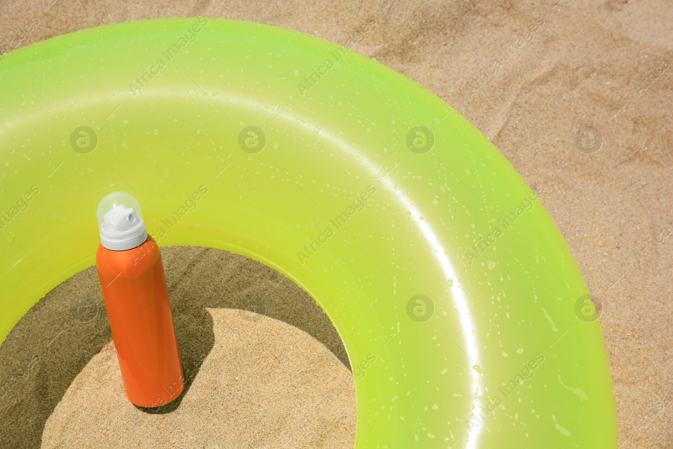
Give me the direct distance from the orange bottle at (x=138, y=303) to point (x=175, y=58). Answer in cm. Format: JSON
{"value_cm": 19.0}
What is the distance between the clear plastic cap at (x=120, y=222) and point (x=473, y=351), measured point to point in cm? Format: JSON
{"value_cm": 25.8}
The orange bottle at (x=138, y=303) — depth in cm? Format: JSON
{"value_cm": 59.9}
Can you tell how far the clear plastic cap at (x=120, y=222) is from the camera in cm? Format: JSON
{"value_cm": 53.8}
